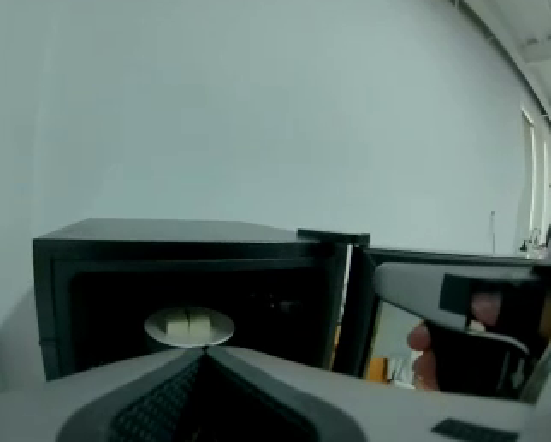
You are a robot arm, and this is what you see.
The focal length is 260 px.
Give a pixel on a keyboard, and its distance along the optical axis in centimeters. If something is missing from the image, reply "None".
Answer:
None
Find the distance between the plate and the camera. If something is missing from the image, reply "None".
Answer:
Its depth is about 35.1 centimetres.
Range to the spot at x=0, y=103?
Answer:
Estimated at 39.7 centimetres.
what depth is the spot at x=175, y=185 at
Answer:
Approximately 69.2 centimetres.
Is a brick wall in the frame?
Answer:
No.
